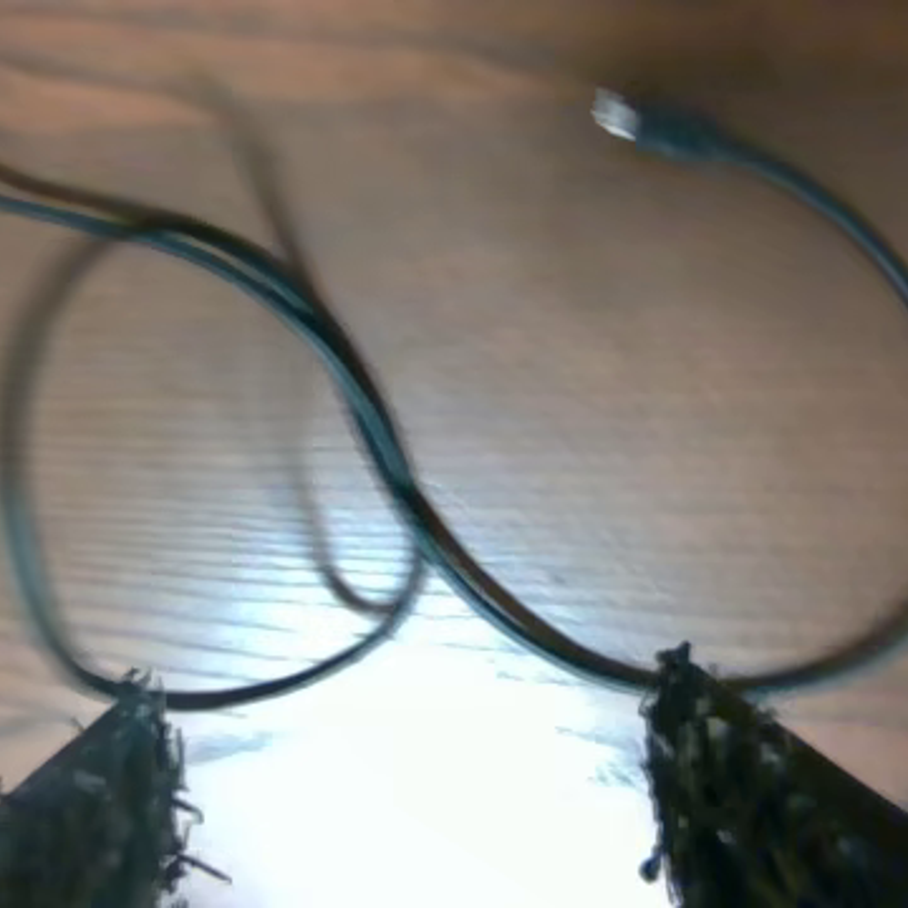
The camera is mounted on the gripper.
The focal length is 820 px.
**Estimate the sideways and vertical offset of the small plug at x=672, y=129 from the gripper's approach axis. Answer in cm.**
right 7.1 centimetres, up 5.9 centimetres

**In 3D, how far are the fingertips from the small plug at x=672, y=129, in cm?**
17.4 centimetres

